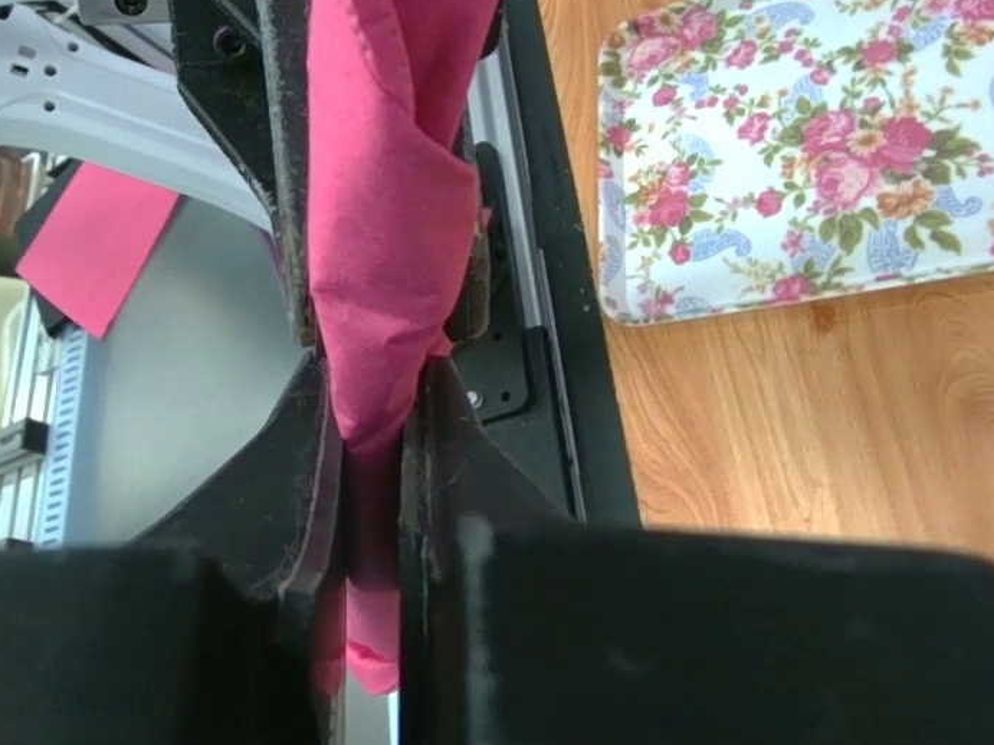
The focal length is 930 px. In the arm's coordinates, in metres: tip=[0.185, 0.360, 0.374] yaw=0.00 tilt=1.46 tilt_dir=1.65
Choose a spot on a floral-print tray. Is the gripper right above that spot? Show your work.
Floral-print tray: at (963, 99)
Where the gripper would land: (868, 656)
Gap right in the picture ≈ 0.112 m
Gap up in the picture ≈ 0.247 m
Picture right, in the arm's axes = (cos(yaw), sin(yaw)) = (cos(0.00), sin(0.00)) = (1.000, 0.000)
Picture up, in the arm's axes = (-sin(yaw), cos(yaw)) = (0.000, 1.000)
Move = gap right × picture right + gap up × picture up = 0.112 × (1.000, 0.000) + 0.247 × (0.000, 1.000) = (0.112, 0.247) m
New position = tip + move = (0.185, 0.360) + (0.112, 0.247) = (0.297, 0.607) m
Distance to move = √(0.112² + 0.247²) = 0.271 m
Lined up (within 0.02 m)? 0.271 ≥ 0.02, so no
